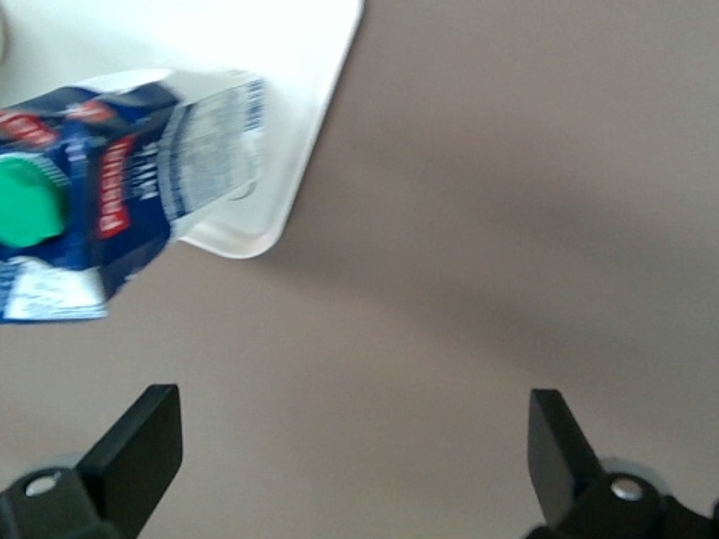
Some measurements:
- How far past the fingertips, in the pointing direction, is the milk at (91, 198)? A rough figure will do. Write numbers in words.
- six centimetres
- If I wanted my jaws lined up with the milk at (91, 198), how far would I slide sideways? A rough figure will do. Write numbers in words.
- left ten centimetres
